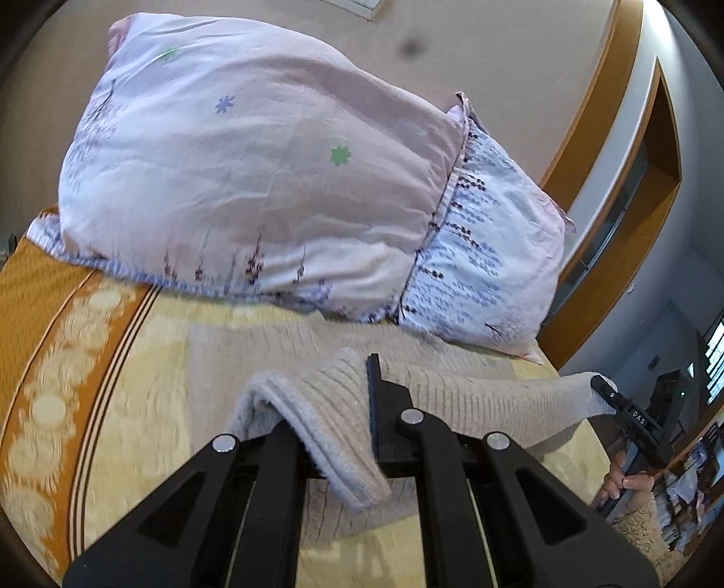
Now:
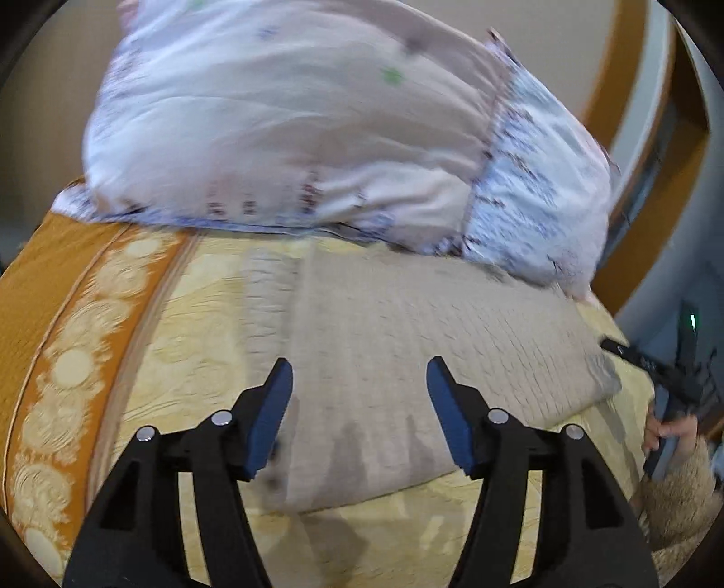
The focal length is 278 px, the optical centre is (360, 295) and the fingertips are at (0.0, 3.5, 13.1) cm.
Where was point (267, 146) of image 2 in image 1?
[215, 222]
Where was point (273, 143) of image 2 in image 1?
[221, 220]
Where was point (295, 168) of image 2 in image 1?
[240, 243]
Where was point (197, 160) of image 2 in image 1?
[154, 228]
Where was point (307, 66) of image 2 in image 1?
[257, 145]
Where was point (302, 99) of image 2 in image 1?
[248, 179]
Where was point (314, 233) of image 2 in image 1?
[256, 301]
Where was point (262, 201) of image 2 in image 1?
[209, 271]
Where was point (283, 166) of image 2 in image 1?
[229, 241]
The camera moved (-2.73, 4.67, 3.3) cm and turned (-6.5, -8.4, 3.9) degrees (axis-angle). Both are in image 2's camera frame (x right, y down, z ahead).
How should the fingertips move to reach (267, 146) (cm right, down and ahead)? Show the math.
Same point in image 1: (215, 222)
Lens distortion: too large to triangulate
Depth by eye ≈ 22.1 cm
Right of the camera ≈ -8.7 cm
Down from the camera ≈ -13.8 cm
From the fingertips = (right, down, depth) − fingertips = (-8.7, -13.8, 22.1) − (0.0, 3.5, 13.1) = (-8.7, -17.3, 9.0) cm
Between the fingers? no
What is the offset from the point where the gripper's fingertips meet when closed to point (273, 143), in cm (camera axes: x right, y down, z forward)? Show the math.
Same point in image 1: (221, 220)
Lens distortion: too large to triangulate
Depth by eye ≈ 22.2 cm
Right of the camera ≈ -8.1 cm
Down from the camera ≈ -14.1 cm
From the fingertips = (right, down, depth) − fingertips = (-8.1, -14.1, 22.2) − (0.0, 3.5, 13.1) = (-8.1, -17.6, 9.1) cm
Between the fingers? no
